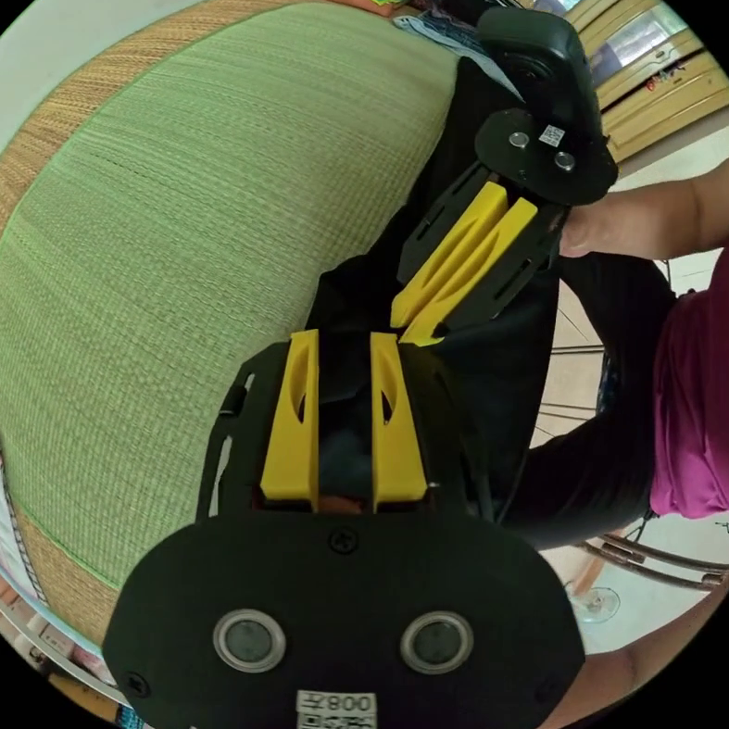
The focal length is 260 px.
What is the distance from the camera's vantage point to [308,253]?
1.127 ft

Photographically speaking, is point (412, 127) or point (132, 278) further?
point (412, 127)

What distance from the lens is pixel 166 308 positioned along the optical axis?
283 mm

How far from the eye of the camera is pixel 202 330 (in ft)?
0.988

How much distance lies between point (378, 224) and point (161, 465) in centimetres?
48.7

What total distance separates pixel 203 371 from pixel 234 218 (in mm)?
224

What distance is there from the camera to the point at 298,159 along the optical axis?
1.099 ft

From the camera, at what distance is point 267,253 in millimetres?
325

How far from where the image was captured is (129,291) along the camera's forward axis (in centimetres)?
26.2

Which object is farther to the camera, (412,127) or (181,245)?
(412,127)

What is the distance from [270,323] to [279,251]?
0.105 metres

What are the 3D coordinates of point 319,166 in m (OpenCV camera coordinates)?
(-0.070, -0.324, 0.346)

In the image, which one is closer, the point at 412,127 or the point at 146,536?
the point at 146,536

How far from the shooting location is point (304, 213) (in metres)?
0.341

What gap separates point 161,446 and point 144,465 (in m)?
0.044

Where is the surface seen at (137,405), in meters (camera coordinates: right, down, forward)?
(-0.309, 0.062, 0.271)

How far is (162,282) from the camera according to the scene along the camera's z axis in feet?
0.918

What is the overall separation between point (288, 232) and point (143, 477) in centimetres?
41.9

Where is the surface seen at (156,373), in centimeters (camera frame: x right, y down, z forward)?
(-27.9, 1.7, 28.1)

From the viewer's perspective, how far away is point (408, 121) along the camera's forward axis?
404 mm

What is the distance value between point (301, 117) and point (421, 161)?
0.813ft
